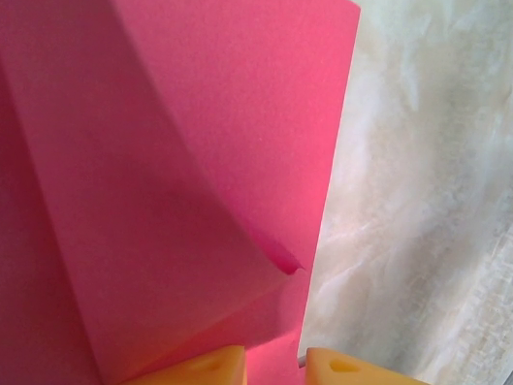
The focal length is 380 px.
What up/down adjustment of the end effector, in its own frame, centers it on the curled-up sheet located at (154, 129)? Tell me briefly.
Should be 2.3 in up.

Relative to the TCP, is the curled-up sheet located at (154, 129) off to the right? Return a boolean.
false

